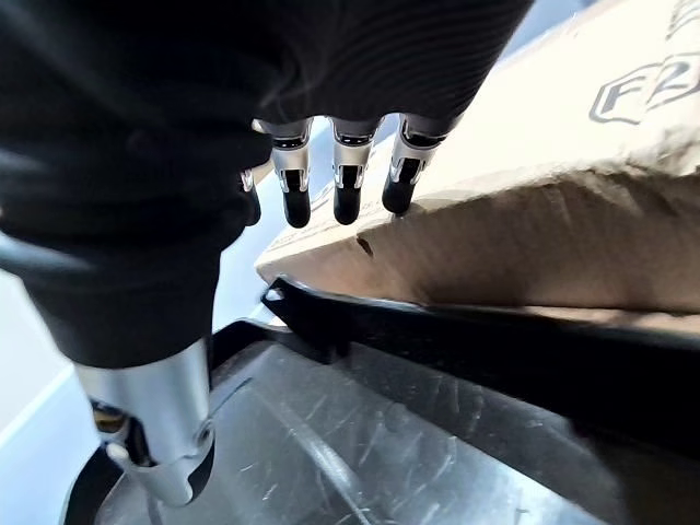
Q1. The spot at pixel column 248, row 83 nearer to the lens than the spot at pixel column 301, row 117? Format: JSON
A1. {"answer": true}

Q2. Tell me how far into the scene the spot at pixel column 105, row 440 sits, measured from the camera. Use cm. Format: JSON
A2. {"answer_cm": 7.4}

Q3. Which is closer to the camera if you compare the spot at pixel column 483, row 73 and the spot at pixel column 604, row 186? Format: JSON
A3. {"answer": "spot at pixel column 483, row 73"}

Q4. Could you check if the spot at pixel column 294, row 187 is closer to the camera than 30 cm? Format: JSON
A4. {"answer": true}

